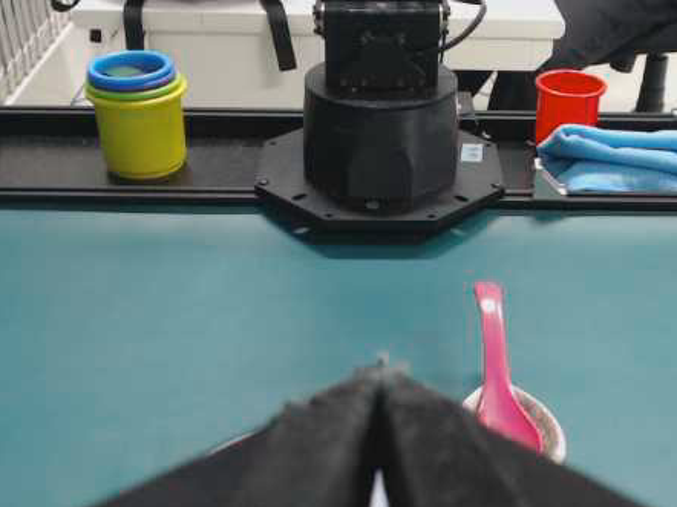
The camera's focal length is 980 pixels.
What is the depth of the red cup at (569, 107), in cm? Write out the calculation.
Real size ≈ 5.6 cm
Edges: (536, 107), (598, 107)
Size in pixels = 598 - 536 = 62 px
Distance from the camera = focal length * real size / size in pixels = 980 * 5.6 / 62 = 88.5 cm
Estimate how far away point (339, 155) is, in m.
0.764
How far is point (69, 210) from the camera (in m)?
0.799
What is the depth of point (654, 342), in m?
0.662
